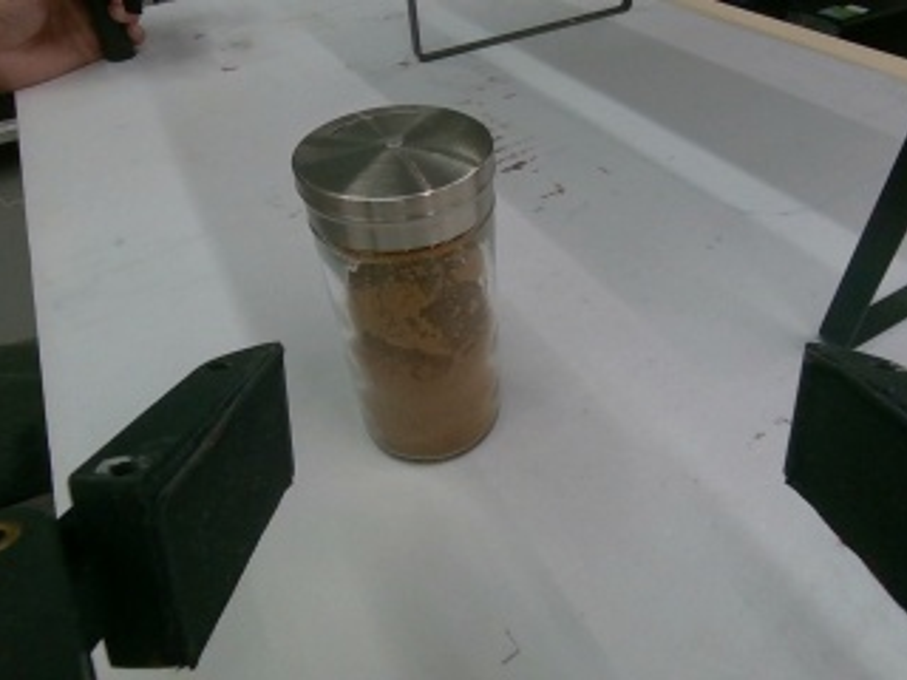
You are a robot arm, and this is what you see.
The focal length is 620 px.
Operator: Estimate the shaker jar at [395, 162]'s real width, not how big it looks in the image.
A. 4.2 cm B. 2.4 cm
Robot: A
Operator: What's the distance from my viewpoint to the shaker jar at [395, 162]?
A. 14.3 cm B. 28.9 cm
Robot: A
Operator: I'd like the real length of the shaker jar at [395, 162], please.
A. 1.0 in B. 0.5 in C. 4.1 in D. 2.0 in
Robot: C
